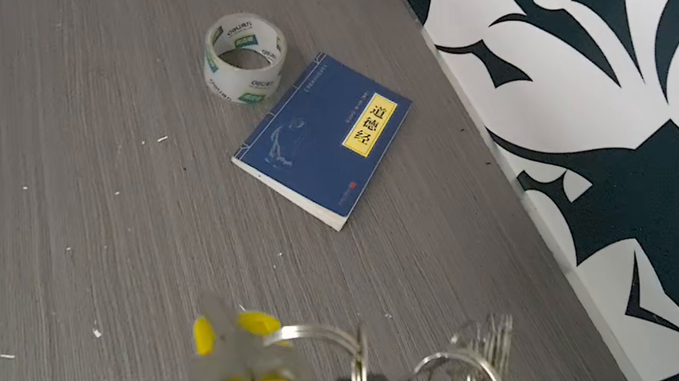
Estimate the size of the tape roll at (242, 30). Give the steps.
Actual span ≈ 10.1 cm
Opposite edges: (244, 13), (244, 103)
Span in pixels = 103 - 13 = 90 px
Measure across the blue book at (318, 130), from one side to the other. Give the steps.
Actual span ≈ 12.9 cm
Opposite edges: (275, 104), (376, 166)
Span in pixels = √((376 - 275)² + (166 - 104)²) = 119 px
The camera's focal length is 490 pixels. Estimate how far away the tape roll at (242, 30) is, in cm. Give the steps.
Distance = focal length × actual span / span in pixels = 490 × 10.1 / 90 = 55.0 cm
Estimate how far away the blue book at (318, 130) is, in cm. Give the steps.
Distance = focal length × actual span / span in pixels = 490 × 12.9 / 119 = 53.1 cm
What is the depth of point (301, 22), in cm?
65.6
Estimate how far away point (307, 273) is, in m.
0.455
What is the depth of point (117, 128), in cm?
48.7
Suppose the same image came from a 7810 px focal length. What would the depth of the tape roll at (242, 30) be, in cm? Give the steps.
Distance = focal length × actual span / span in pixels = 7810 × 10.1 / 90 = 876.5 cm
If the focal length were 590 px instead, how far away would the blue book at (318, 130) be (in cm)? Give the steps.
Distance = focal length × actual span / span in pixels = 590 × 12.9 / 119 = 64.0 cm
